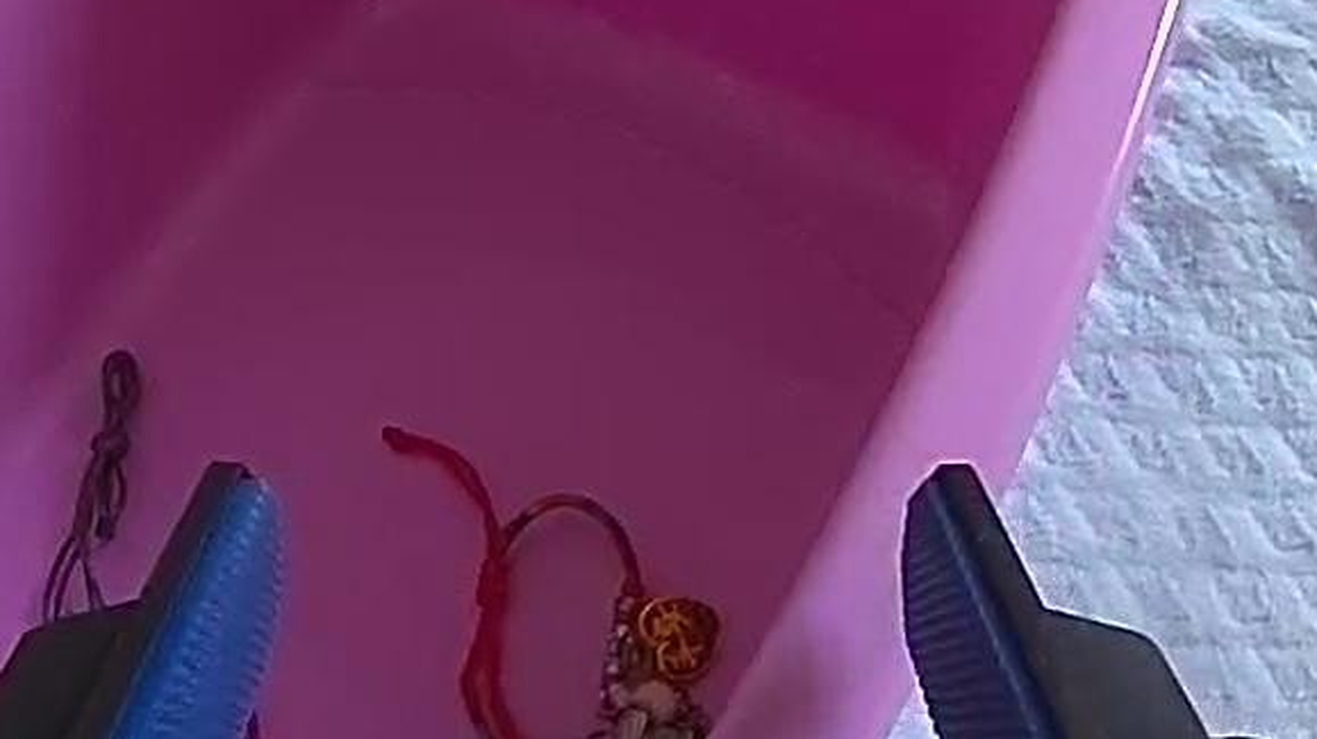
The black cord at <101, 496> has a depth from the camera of 34 centimetres.
